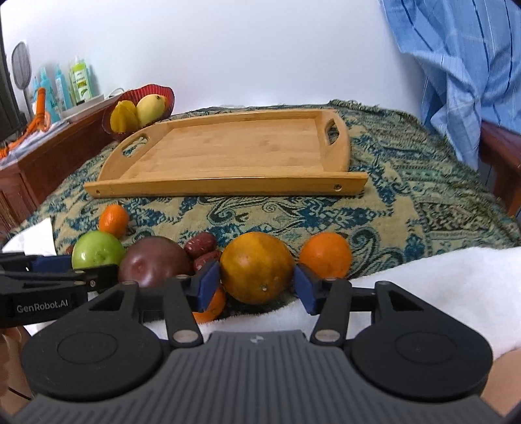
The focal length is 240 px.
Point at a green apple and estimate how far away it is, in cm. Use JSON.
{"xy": [96, 248], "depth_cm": 17.9}
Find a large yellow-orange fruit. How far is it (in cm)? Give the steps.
Location: (257, 264)
Edges: (257, 232), (257, 304)
Size in the image = 304 − 232 = 72 px
Real size ≈ 4.3 cm
Distance = focal length × real size ÷ size in the image = 240 × 4.3 ÷ 72 = 14.3 cm
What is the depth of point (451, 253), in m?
0.157
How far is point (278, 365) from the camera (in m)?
0.047
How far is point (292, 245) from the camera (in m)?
0.213
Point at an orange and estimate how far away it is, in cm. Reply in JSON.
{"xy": [326, 253], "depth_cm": 16.2}
